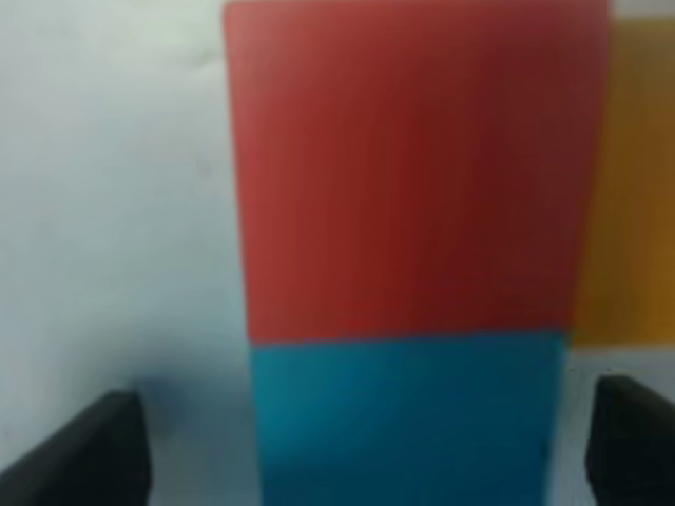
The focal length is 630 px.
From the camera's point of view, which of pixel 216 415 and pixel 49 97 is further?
pixel 216 415

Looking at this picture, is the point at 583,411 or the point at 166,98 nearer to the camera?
the point at 166,98

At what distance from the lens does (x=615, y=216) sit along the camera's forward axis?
0.111 metres

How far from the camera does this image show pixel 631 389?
10.8cm

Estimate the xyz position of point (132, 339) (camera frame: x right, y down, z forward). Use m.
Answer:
(-0.037, 0.015, 0.118)

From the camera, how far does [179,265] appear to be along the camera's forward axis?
0.373ft

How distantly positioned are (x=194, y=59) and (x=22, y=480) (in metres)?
0.067

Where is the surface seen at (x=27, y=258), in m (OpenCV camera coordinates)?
(-0.053, 0.000, 0.111)

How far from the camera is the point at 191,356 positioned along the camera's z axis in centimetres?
12.0

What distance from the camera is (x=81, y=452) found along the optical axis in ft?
0.319

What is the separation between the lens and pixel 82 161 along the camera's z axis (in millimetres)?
107

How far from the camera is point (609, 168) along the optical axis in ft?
0.355

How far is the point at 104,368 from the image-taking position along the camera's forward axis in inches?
4.70

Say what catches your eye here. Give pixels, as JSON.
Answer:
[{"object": "blue cube", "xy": [406, 416]}]

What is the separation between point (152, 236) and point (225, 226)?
0.042ft

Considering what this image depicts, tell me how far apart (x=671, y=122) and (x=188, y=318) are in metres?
0.090

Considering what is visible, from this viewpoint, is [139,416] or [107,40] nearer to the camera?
[107,40]

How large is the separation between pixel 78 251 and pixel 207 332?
0.027 m
